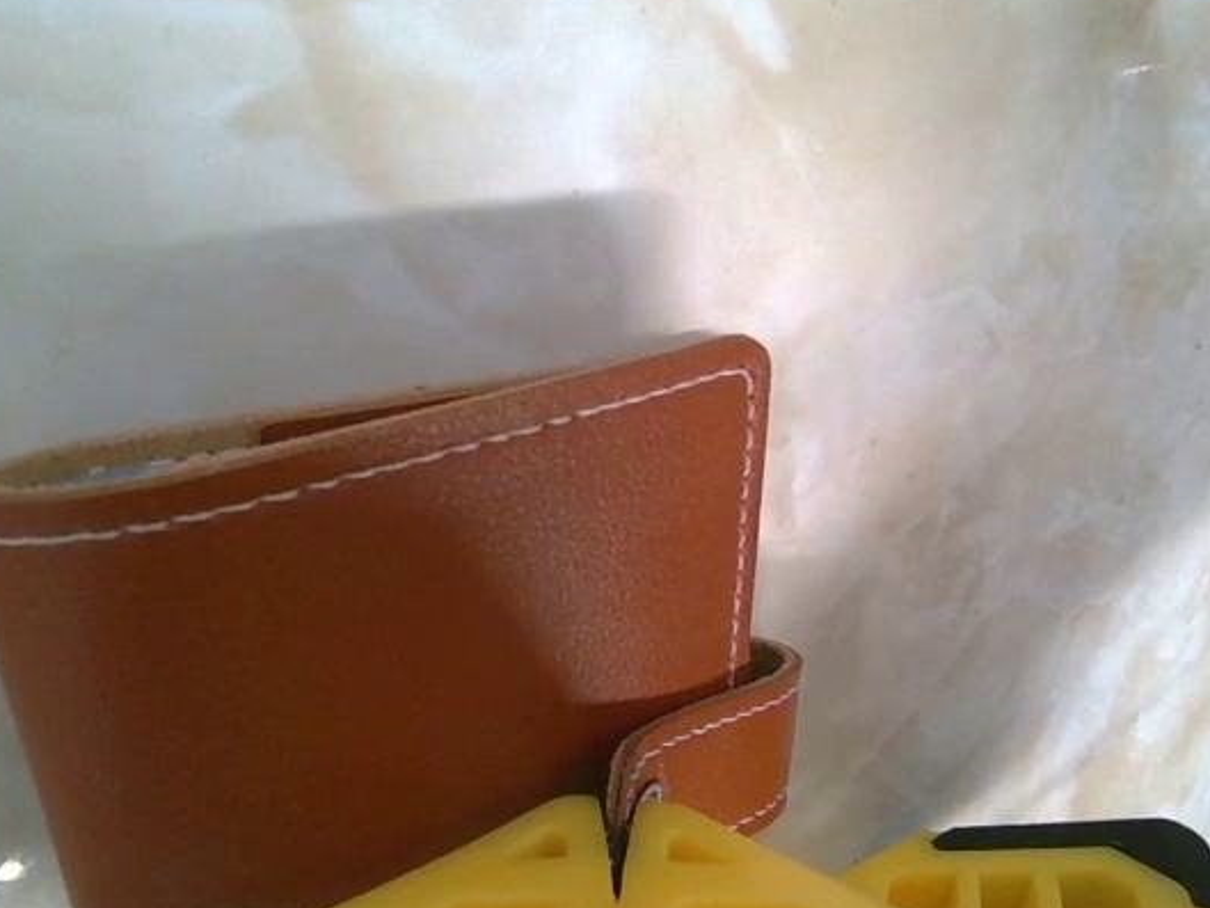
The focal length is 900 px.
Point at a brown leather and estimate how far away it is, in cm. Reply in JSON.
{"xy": [303, 652], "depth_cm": 7.3}
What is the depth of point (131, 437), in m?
0.075
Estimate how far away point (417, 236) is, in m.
0.086
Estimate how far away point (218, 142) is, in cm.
7.4
